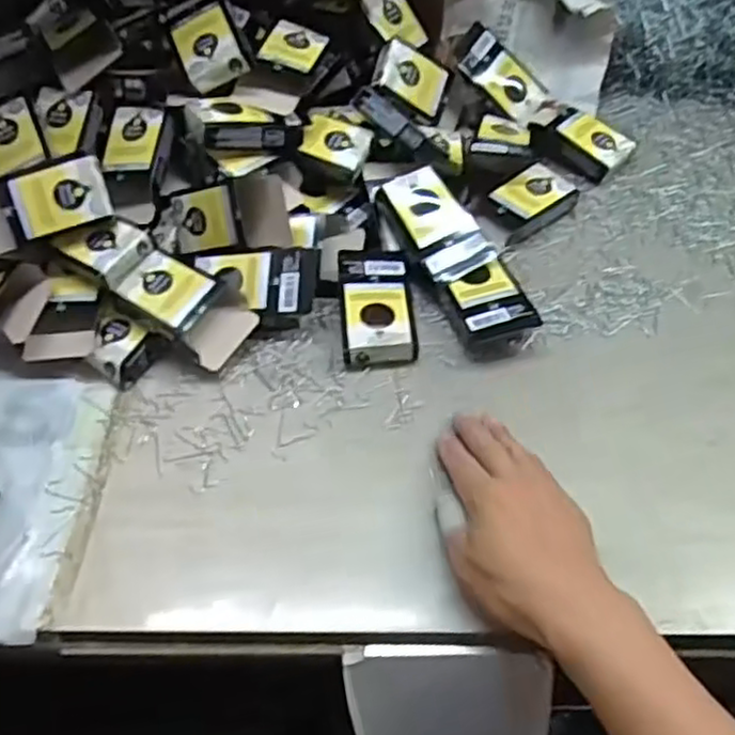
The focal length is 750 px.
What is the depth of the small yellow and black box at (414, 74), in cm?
68.2
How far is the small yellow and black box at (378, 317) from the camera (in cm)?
57.4
